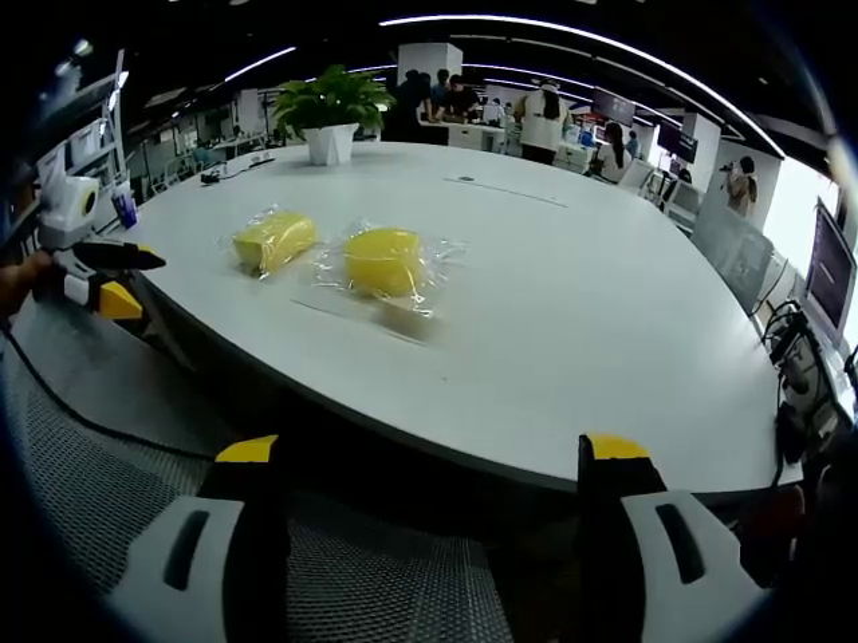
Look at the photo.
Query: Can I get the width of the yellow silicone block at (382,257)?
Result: 7.0 cm
